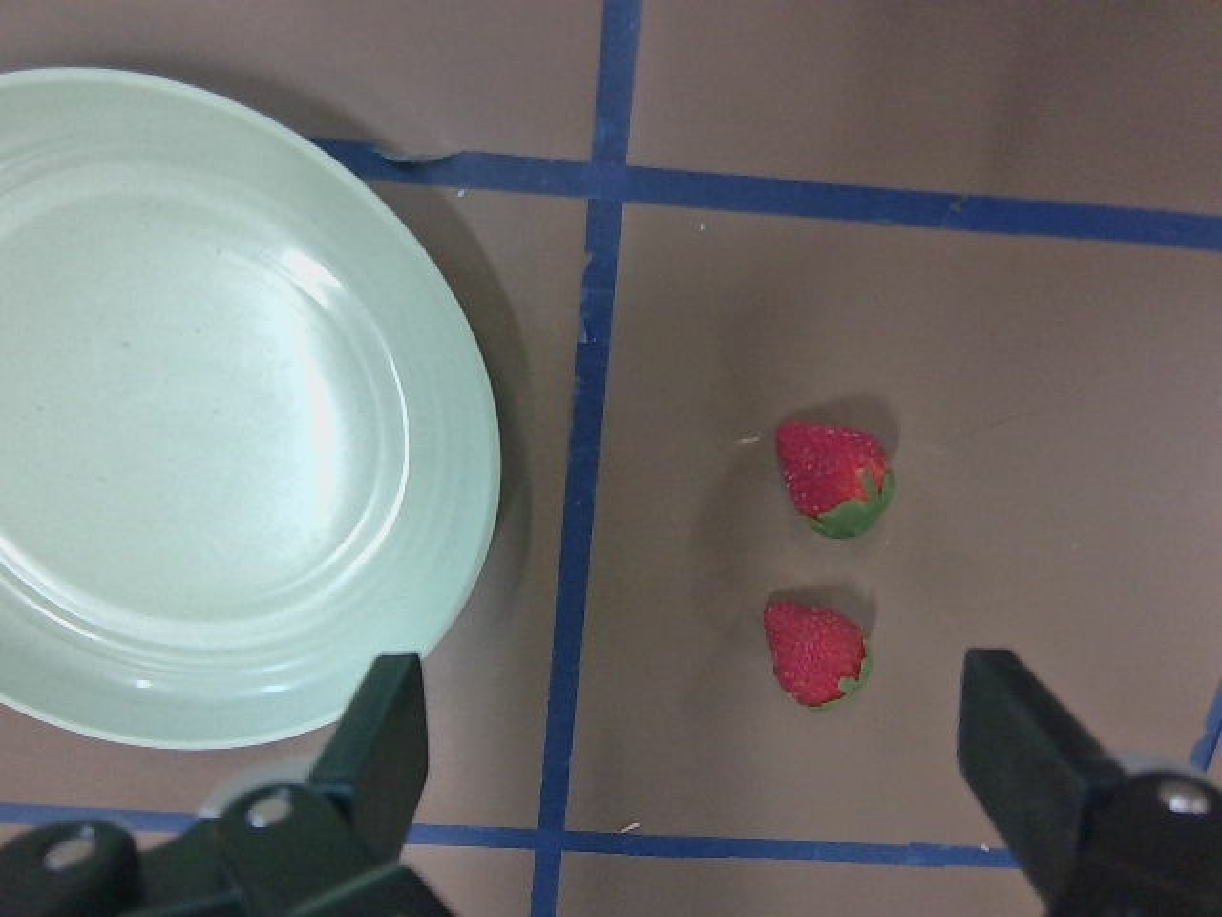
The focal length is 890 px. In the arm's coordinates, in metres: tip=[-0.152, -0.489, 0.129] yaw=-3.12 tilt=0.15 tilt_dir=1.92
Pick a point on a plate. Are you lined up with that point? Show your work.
Plate: at (252, 457)
Where the gripper would land: (653, 444)
Error right in the picture ≈ -0.119 m
Error up in the picture ≈ 0.002 m
Picture right, in the arm's axes = (cos(yaw), sin(yaw)) = (cos(-3.12), sin(-3.12)) = (-1.000, -0.022)
Picture up, in the arm's axes = (-sin(yaw), cos(yaw)) = (0.022, -1.000)
Move = error right × picture right + error up × picture up = -0.119 × (-1.000, -0.022) + 0.002 × (0.022, -1.000) = (0.119, 0.001) m
New position = tip + move = (-0.152, -0.489) + (0.119, 0.001) = (-0.033, -0.488) m
Distance to move = √(0.119² + 0.001²) = 0.119 m
Lined up (within 0.02 m)? 0.119 ≥ 0.02, so no
